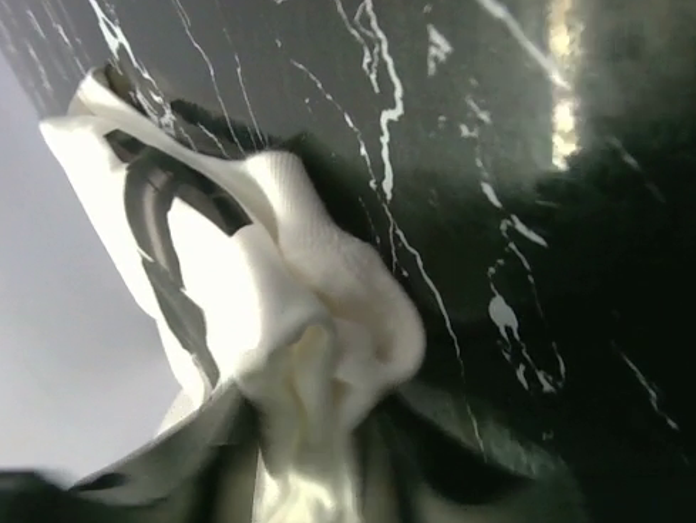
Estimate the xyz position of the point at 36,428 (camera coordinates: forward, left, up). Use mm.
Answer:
(762, 452, -241)

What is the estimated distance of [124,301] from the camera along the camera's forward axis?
0.773 metres

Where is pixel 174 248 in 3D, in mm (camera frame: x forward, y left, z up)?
(154, 49, 4)

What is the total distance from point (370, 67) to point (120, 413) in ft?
2.857

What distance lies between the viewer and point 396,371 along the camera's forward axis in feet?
0.370

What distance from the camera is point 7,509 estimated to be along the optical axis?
0.101ft

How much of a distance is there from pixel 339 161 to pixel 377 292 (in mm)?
26

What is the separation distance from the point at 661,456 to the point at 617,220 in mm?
37

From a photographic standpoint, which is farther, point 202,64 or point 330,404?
point 202,64

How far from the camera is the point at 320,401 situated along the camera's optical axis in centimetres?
11.2

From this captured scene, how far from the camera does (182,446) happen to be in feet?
0.279

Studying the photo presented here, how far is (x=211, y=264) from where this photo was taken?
131mm

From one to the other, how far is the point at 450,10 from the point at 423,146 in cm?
2.1

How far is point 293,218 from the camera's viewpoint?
0.384 feet

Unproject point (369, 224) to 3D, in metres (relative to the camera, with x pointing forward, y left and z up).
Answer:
(0.111, -0.004, 0.007)

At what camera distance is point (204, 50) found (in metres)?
0.133

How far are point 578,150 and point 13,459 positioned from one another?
2.995 ft

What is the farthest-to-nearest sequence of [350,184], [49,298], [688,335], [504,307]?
[49,298] > [350,184] > [504,307] > [688,335]

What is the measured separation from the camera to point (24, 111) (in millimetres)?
627

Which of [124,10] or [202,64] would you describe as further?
[124,10]

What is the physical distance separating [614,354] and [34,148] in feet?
2.346

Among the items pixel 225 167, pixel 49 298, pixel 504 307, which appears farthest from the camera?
pixel 49 298

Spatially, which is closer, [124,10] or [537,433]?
[537,433]
